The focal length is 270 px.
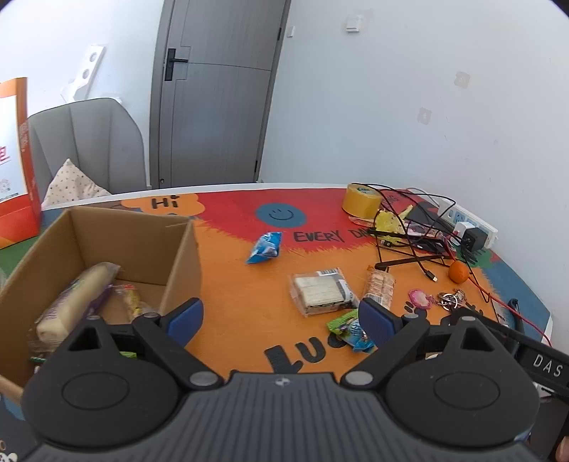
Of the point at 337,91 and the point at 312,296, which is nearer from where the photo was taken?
the point at 312,296

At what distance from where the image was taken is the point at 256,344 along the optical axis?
263 mm

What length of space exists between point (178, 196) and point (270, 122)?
160.2 centimetres

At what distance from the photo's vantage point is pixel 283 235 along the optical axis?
0.441 m

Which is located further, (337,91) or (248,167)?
(248,167)

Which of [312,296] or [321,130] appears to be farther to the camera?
[321,130]

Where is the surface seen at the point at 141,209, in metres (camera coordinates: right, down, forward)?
(-0.254, -0.052, 0.431)

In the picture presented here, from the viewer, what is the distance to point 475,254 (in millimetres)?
529

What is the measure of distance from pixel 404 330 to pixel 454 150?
0.830 metres

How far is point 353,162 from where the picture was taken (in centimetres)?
112.9

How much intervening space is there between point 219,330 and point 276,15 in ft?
6.747

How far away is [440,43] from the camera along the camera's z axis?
1.934 ft

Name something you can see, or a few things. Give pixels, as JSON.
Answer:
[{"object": "cardboard box", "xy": [178, 256]}]

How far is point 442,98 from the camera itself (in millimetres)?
660

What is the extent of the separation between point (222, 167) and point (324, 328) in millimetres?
1909

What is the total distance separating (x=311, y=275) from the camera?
0.327 metres

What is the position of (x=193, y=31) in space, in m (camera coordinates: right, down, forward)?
(-0.584, -1.377, 1.287)

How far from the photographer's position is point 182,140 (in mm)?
1743
